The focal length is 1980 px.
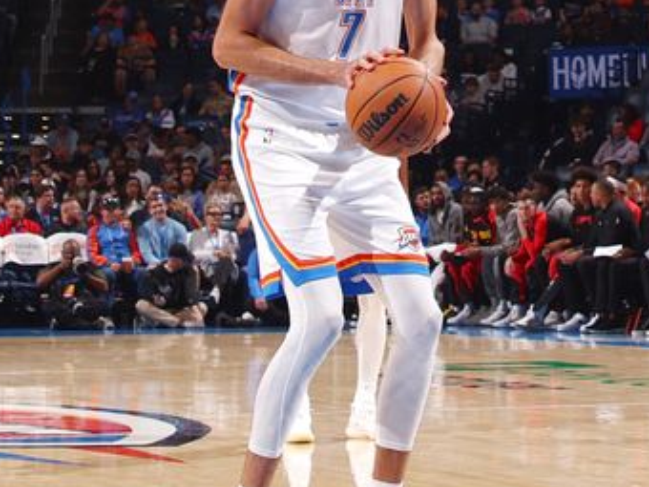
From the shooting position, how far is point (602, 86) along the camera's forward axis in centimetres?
2650

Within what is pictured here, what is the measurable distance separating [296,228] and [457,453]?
3.28m

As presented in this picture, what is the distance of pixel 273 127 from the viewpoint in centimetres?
567

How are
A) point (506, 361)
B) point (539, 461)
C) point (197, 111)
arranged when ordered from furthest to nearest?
1. point (197, 111)
2. point (506, 361)
3. point (539, 461)

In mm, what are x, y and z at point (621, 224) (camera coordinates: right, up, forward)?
(3002, 193, 19941)

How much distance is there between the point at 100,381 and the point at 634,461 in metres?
5.53

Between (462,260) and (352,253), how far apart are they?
55.0 feet

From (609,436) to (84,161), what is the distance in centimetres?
1628

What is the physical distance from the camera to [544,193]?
21198mm

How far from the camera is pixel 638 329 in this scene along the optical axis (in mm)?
19866

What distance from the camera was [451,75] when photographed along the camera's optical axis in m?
28.2

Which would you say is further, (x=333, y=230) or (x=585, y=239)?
(x=585, y=239)

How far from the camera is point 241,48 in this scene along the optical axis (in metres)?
5.55

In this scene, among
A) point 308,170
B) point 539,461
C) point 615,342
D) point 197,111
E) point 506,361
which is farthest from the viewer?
point 197,111

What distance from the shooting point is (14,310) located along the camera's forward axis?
72.2 feet

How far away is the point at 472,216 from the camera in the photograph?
888 inches

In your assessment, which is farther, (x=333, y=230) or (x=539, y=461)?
(x=539, y=461)

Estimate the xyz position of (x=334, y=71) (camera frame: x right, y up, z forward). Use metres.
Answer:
(0.03, 0.47, 5.42)

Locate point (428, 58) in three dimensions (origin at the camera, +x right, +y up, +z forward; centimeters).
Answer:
(30, 54, 570)

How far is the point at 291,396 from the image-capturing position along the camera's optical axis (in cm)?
547

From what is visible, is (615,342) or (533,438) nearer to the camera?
(533,438)

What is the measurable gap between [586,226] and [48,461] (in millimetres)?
12690

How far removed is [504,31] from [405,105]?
2383 cm
